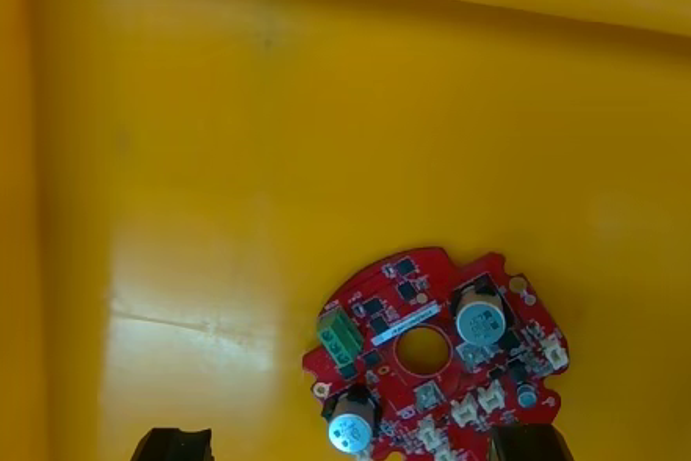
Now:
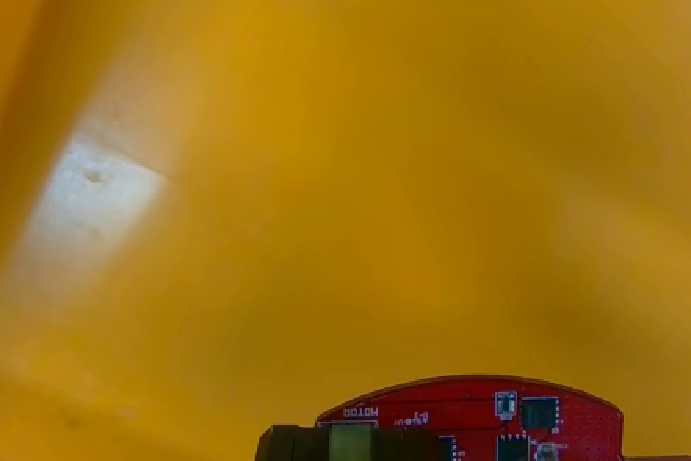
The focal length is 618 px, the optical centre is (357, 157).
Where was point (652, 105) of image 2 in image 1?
[401, 167]
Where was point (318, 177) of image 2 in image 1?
[232, 287]
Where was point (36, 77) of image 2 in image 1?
[54, 289]
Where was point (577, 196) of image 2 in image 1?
[393, 239]
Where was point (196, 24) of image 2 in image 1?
[123, 226]
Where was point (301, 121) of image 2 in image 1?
[205, 258]
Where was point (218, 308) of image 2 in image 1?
[216, 394]
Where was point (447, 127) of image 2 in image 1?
[289, 229]
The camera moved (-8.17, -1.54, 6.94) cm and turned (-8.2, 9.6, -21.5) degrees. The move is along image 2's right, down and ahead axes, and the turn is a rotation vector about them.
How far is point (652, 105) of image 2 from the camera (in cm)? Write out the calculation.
Match in image 1: (401, 167)
Lens distortion: small
Without the rotation = (401, 167) rotated by (8.2, -9.6, 21.5) degrees = (309, 76)
Disparity in x = 309 − 652 = -343 px
Pixels from centre = 309 − 357 = -48 px
Depth = (focal length × move right − pixels from centre × move ahead) / disparity = (618 × (-8.17) − (-48) × 6.94) / (-343) = (-5049.06 − (-333.12)) / (-343) = -4715.94 / (-343) = 13.7 cm
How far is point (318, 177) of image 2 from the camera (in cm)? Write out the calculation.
Match in image 1: (232, 287)
Lens distortion: small
Without the rotation = (232, 287) rotated by (8.2, -9.6, 21.5) degrees = (99, 127)
Disparity in x = 99 − 318 = -219 px
Pixels from centre = 99 − 357 = -258 px
Depth = (focal length × move right − pixels from centre × move ahead) / disparity = (618 × (-8.17) − (-258) × 6.94) / (-219) = (-5049.06 − (-1790.52)) / (-219) = -3258.54 / (-219) = 14.9 cm
